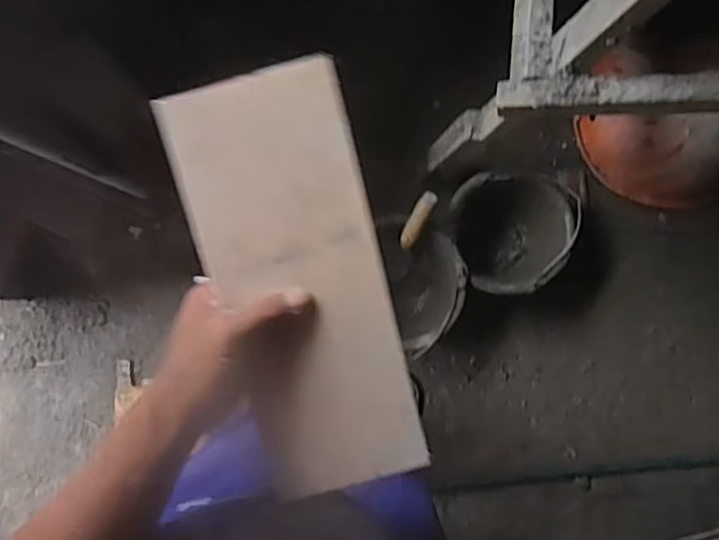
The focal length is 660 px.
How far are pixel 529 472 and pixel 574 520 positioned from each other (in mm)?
147

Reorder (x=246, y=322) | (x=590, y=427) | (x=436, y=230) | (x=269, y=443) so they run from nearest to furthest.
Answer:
(x=246, y=322) → (x=269, y=443) → (x=436, y=230) → (x=590, y=427)

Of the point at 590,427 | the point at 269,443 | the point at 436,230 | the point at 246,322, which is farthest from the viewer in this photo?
the point at 590,427

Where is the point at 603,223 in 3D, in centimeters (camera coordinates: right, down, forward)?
(54.4, -10.5, 147.1)

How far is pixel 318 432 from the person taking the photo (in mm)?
517

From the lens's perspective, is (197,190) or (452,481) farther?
(452,481)

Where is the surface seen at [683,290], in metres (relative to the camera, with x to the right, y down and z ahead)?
(0.739, 0.047, 1.504)

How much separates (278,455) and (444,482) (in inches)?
39.33

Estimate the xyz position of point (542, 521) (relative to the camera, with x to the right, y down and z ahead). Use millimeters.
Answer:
(404, 555, 1455)

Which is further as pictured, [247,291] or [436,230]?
[436,230]

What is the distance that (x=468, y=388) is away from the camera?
1.446m

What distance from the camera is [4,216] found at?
117.5cm

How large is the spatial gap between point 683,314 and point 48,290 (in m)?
1.384

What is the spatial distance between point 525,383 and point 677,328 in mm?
377

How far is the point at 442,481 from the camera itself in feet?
4.692

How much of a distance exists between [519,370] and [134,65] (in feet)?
3.475

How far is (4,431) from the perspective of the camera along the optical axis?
4.480 ft

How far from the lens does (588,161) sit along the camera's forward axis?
148.0 centimetres

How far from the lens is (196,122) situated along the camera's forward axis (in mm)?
450

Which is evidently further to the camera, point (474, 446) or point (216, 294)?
point (474, 446)

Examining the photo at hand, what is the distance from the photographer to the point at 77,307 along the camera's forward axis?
1.378m

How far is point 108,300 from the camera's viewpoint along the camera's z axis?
139.4 cm

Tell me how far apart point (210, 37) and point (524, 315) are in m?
0.997
